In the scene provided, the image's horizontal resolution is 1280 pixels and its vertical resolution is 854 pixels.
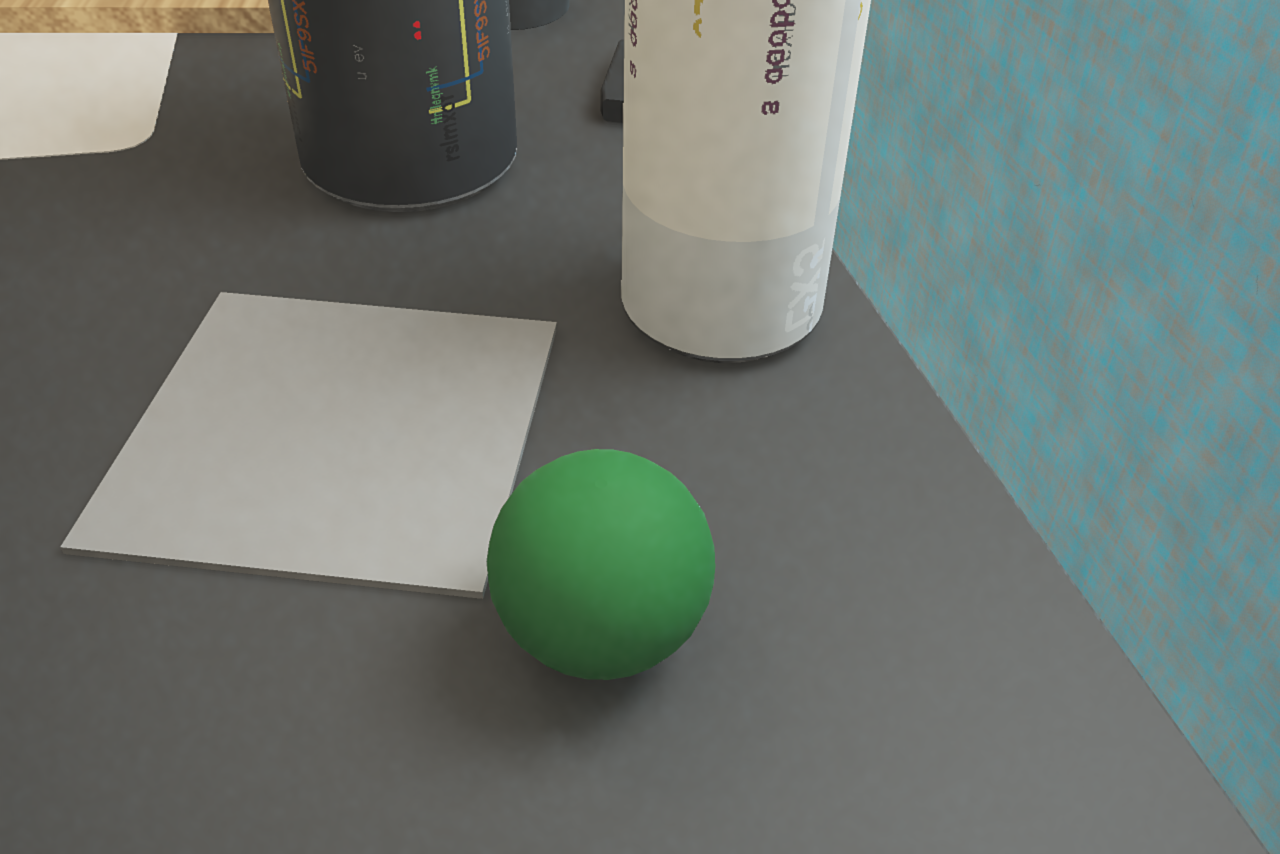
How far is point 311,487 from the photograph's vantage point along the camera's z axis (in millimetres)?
263

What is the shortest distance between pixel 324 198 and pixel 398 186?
0.029 metres

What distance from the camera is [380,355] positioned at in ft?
0.974

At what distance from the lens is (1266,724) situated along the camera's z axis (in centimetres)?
72.2

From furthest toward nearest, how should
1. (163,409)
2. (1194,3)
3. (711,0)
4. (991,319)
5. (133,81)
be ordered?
(991,319)
(1194,3)
(133,81)
(163,409)
(711,0)

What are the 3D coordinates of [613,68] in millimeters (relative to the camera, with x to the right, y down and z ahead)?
(-9, -119, 395)

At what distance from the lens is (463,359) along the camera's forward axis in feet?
0.972

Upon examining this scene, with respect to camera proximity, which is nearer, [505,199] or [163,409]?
[163,409]

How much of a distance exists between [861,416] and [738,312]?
0.039 m

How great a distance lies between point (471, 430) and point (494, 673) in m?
0.067

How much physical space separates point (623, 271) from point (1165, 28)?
0.537 meters

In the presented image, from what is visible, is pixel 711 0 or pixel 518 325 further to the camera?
pixel 518 325

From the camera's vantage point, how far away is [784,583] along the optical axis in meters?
0.249

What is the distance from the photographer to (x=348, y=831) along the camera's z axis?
0.206 meters

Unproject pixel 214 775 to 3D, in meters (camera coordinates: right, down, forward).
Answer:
(-0.076, 0.063, 0.214)

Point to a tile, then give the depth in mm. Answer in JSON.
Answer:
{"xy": [327, 446], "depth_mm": 273}

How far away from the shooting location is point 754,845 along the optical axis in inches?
8.11

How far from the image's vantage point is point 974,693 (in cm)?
23.0
